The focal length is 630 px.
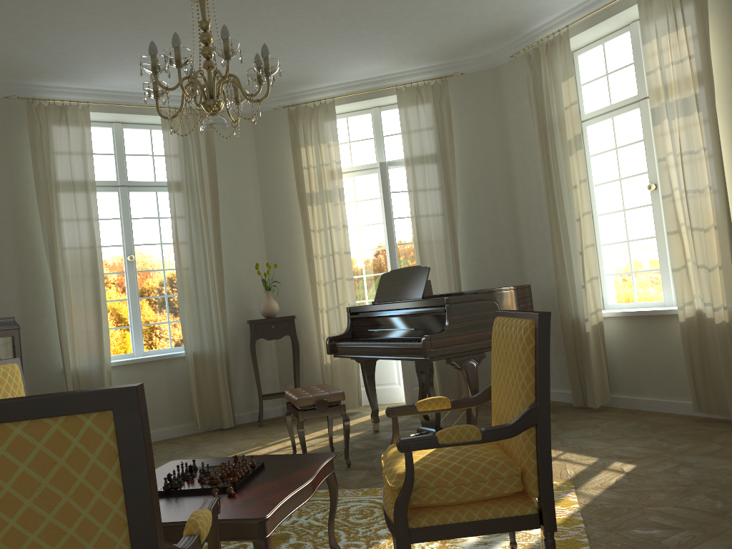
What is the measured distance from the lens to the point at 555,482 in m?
3.75

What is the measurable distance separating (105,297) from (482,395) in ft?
14.8

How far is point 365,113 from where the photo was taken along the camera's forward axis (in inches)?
289

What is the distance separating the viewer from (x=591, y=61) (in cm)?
605

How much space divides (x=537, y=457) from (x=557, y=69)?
449 centimetres

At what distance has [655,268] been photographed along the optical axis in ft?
18.5

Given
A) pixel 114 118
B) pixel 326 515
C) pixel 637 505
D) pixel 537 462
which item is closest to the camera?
pixel 537 462

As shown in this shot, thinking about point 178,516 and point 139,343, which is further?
point 139,343

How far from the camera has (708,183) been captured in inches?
183

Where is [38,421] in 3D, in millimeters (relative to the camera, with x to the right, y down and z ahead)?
(-618, 277, 1195)

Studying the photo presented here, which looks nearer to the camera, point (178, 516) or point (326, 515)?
point (178, 516)

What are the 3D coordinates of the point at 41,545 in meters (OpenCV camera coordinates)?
(-0.62, 0.52, 1.22)

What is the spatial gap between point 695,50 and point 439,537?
418 centimetres

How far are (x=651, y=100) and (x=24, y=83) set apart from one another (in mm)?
5618

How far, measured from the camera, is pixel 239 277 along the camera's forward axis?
23.3 ft

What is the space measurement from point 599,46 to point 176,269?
469cm

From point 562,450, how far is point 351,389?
2906 mm

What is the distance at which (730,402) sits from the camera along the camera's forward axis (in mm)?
4611

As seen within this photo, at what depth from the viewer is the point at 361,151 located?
736 centimetres

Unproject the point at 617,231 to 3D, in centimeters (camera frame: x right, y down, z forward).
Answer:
(236, -41, 594)

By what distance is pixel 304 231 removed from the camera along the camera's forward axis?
6.98m

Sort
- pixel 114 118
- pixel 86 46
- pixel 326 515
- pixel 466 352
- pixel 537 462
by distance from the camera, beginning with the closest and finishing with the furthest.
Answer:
1. pixel 537 462
2. pixel 326 515
3. pixel 466 352
4. pixel 86 46
5. pixel 114 118

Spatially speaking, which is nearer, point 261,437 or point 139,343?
point 261,437
